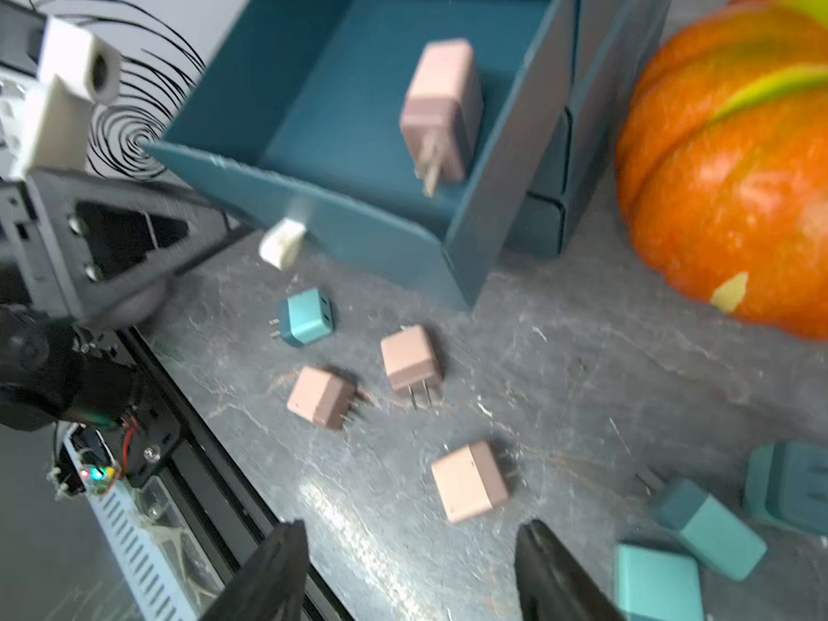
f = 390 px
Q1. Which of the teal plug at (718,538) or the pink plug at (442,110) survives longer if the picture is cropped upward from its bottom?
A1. The pink plug

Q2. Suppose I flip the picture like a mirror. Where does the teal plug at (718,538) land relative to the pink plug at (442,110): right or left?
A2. Left

